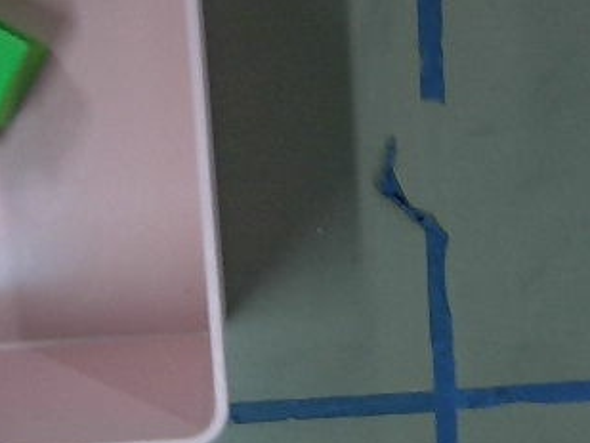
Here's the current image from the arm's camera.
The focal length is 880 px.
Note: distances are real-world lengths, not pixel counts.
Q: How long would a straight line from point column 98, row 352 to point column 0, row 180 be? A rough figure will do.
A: 3 inches
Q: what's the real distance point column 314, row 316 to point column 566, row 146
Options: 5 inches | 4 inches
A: 5 inches
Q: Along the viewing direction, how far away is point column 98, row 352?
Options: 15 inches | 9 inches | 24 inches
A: 15 inches
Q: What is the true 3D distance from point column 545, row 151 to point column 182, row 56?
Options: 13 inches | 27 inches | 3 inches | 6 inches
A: 6 inches
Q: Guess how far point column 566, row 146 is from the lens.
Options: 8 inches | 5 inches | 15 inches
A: 15 inches
